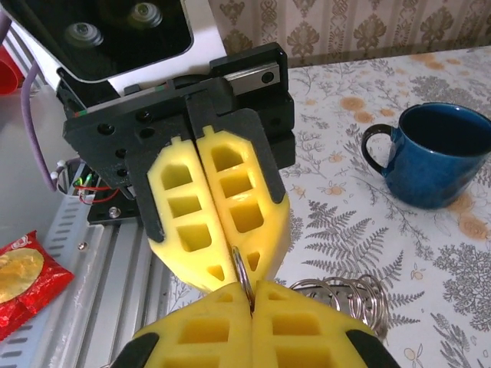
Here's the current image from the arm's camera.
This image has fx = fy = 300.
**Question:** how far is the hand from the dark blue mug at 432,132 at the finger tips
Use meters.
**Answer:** 0.336 meters.

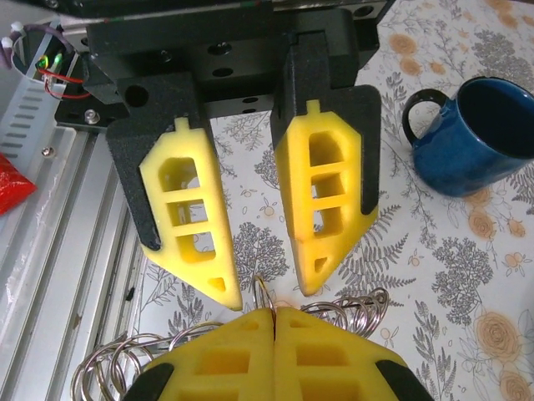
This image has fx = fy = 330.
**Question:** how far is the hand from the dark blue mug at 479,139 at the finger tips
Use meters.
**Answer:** 0.253 meters.

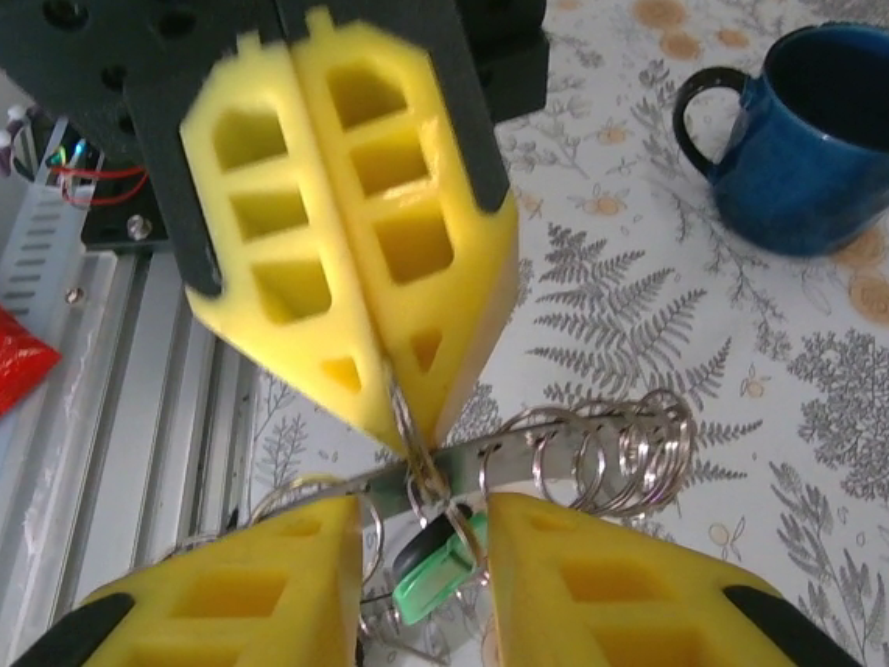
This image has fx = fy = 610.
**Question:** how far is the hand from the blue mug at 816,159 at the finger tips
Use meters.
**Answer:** 0.266 meters.

